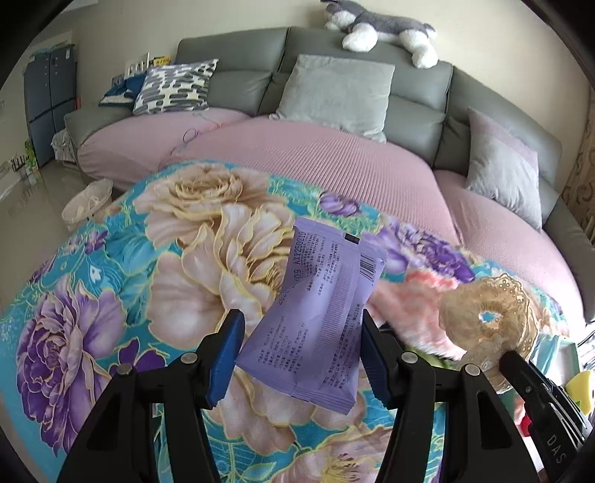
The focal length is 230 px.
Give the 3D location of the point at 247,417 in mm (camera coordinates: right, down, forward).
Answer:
(-39, 131, 148)

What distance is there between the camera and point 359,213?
34.8cm

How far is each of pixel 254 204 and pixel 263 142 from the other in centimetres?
28.9

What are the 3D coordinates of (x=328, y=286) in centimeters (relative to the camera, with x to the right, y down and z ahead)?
(1.5, 1.4, 10.7)

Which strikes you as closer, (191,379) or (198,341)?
(191,379)

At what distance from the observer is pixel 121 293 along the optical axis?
0.198m

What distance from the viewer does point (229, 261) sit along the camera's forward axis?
24.5cm

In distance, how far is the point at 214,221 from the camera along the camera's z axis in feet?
0.931

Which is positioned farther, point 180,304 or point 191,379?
point 180,304

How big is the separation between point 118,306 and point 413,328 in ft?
0.964

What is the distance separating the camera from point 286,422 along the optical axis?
14.9 cm

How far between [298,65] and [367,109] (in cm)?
35.2

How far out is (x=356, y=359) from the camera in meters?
0.096

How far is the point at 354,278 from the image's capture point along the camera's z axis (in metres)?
0.113

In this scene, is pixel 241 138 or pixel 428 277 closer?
pixel 428 277

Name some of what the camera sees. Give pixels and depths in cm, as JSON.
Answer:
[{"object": "purple soft packet", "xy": [320, 316], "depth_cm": 10.1}, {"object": "floral blanket", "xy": [112, 297], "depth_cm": 19.1}]

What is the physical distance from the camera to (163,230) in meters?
0.256

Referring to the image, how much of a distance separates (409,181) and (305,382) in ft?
1.732
